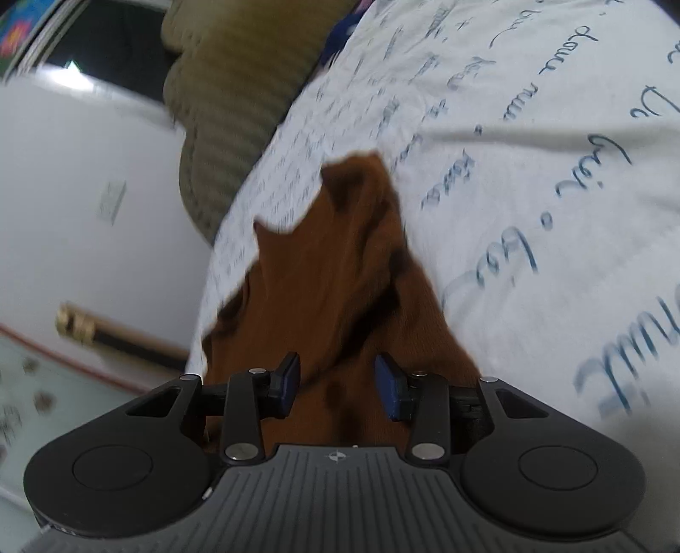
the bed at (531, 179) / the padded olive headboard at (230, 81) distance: 53.9 in
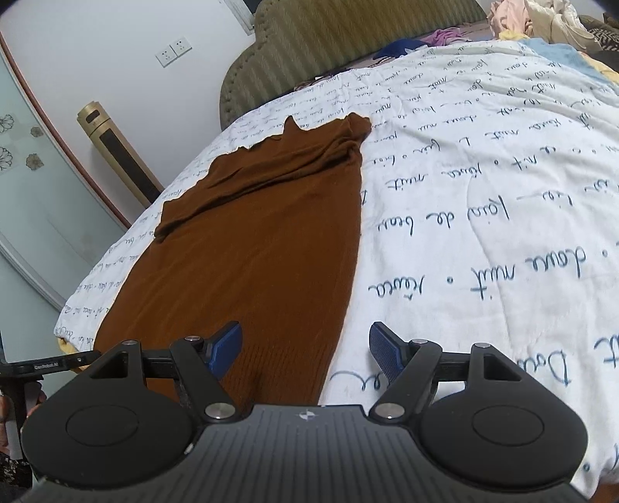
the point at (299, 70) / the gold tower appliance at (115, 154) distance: 39.2 in
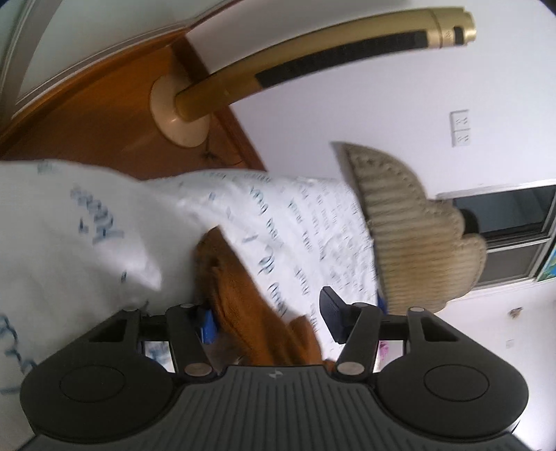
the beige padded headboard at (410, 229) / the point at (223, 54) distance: 47.9 in
